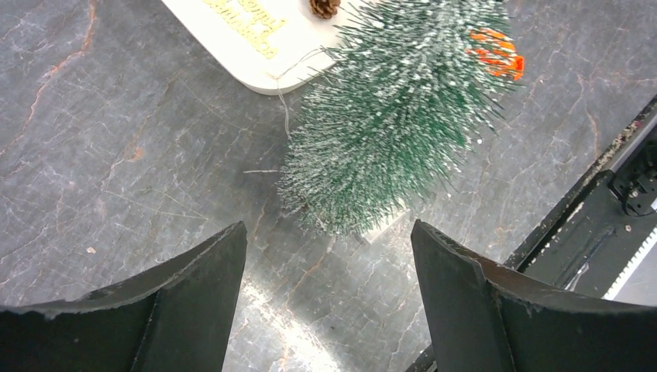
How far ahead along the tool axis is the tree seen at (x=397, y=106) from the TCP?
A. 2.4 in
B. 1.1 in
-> A.
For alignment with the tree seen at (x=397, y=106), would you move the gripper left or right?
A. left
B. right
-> B.
